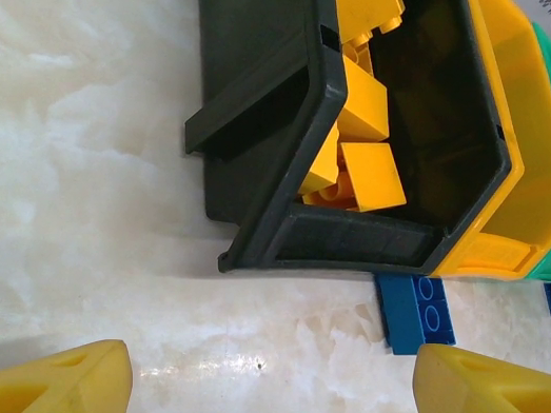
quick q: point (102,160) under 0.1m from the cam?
no
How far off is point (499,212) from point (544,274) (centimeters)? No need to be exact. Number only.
6
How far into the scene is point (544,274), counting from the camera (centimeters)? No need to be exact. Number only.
30
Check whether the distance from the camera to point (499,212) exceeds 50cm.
no
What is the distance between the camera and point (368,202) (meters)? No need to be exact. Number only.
0.18
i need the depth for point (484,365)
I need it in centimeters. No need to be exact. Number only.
8
